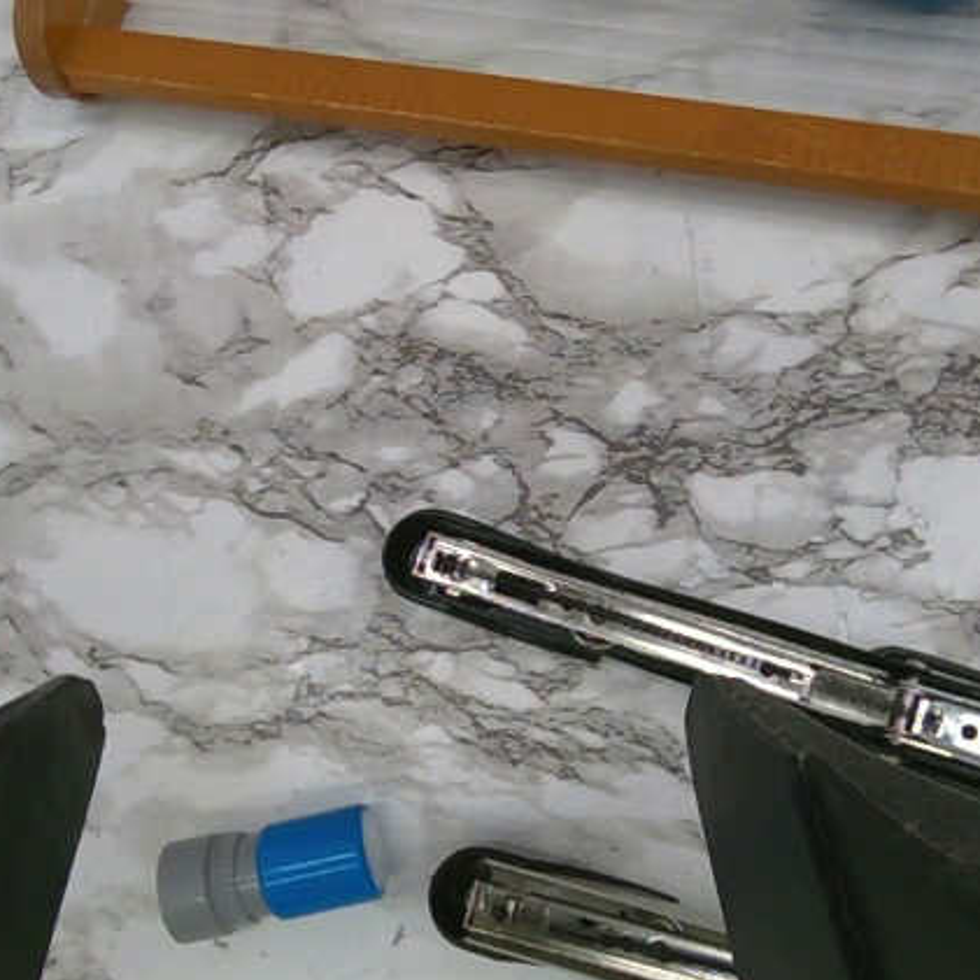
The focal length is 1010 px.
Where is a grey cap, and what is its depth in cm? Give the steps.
Position in the image: (208, 874)
Edge pixels: (201, 835), (218, 934)
Size in the image = sqrt((218 - 201)^2 + (934 - 835)^2) = 100 px
True size ≈ 2.8 cm
Distance from the camera = focal length * true size / size in the image = 1010 * 2.8 / 100 = 28.3 cm
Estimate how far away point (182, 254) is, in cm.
33.3
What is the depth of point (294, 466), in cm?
31.8
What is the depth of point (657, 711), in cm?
29.2
